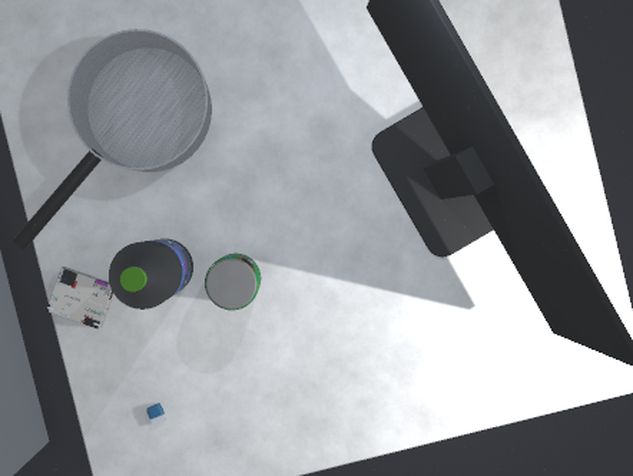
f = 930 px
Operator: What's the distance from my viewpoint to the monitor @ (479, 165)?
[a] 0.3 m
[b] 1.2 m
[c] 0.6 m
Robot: [b]
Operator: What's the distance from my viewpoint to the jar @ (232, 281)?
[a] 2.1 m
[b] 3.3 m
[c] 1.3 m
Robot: [c]
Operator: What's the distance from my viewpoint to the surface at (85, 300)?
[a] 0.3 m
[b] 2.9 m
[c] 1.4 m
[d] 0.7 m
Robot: [c]
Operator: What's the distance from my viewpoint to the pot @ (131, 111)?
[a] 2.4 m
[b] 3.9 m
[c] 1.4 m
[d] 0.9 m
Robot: [c]
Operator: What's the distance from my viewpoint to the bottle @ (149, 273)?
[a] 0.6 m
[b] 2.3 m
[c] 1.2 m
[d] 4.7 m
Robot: [c]
